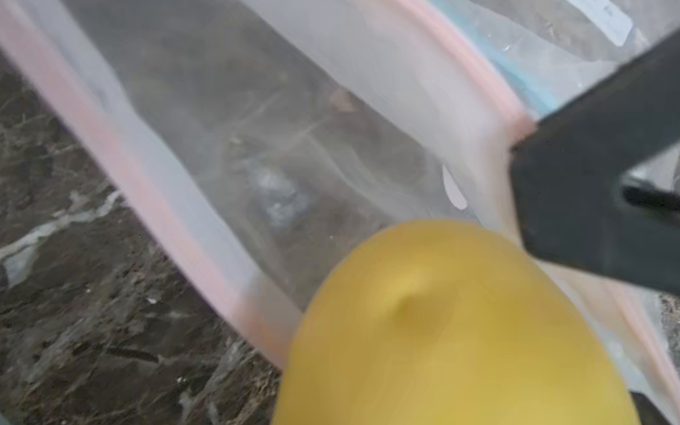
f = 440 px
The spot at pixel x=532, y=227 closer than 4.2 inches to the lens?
yes
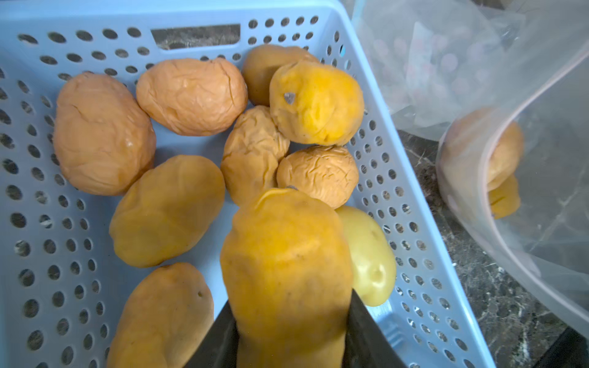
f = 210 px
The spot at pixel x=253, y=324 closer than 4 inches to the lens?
yes
